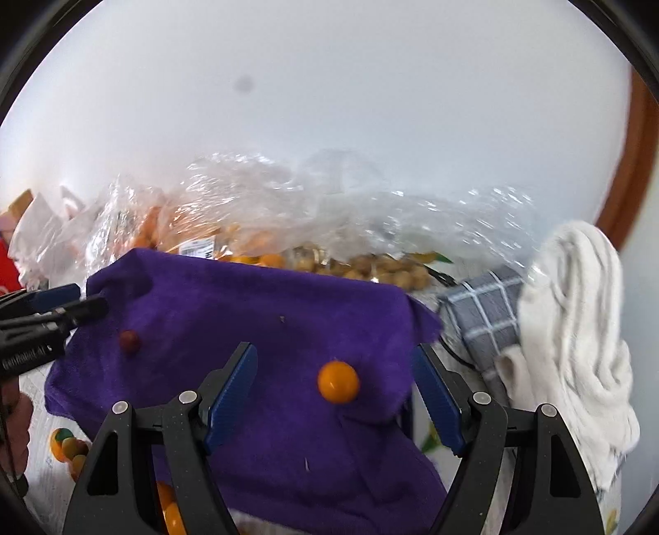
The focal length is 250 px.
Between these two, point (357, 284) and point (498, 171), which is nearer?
point (357, 284)

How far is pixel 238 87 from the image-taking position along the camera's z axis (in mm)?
224

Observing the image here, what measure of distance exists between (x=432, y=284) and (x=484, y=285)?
6.7 centimetres

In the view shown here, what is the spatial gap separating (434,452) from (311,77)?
0.390 meters

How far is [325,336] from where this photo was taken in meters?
0.232

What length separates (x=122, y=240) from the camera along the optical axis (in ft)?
0.829

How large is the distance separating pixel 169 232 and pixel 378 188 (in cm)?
25.4

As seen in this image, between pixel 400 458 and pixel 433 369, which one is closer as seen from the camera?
pixel 433 369

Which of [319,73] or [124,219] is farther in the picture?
[124,219]

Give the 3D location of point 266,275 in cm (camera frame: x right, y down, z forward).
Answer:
(-6.8, -0.5, 24.4)

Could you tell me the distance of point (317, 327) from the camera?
9.38 inches

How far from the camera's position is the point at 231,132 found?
267 mm

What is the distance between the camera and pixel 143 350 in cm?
19.2

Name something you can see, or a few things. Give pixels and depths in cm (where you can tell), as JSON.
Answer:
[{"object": "red fruit", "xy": [129, 341], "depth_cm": 18.1}, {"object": "white towel", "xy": [576, 329]}, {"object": "grey checked cloth", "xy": [486, 312], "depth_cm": 21.8}, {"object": "small orange fruit", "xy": [337, 381], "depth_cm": 17.5}]

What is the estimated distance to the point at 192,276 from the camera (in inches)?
9.91

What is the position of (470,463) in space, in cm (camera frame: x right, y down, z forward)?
(3.4, 4.5, 4.4)

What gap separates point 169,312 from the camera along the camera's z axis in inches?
9.04

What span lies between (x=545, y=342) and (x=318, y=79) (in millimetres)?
367
